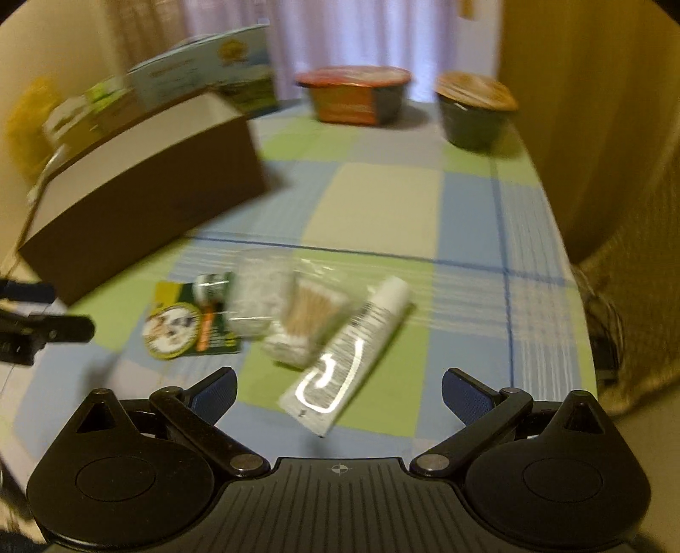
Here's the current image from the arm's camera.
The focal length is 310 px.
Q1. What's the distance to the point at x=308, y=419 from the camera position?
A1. 22.8 cm.

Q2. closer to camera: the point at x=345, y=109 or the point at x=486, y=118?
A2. The point at x=486, y=118.

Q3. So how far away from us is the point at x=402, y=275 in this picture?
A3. 30.6 cm.

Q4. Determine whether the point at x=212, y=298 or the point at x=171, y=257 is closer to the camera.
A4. The point at x=212, y=298.

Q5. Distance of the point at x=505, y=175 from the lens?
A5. 39.4 cm.

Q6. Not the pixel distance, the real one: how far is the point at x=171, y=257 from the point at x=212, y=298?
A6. 12.4 cm.

